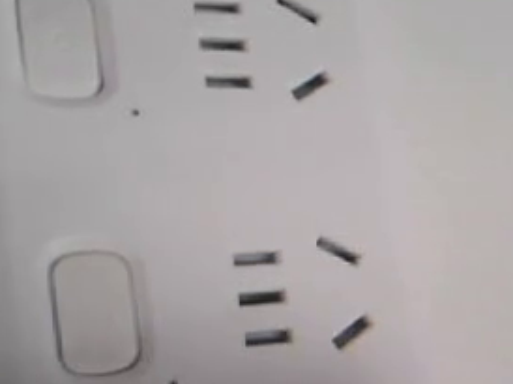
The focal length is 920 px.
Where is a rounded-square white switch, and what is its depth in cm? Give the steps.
Location: (57, 15)
Endpoints: (20, 47), (97, 38)
Apparent span = √((97 - 20)² + (47 - 38)²) = 78 px
Real span ≈ 1.1 cm
Depth = focal length · real span / apparent span = 920 · 1.1 / 78 = 13.0 cm
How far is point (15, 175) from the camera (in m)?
0.126
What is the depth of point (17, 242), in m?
0.125
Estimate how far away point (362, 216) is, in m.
0.145
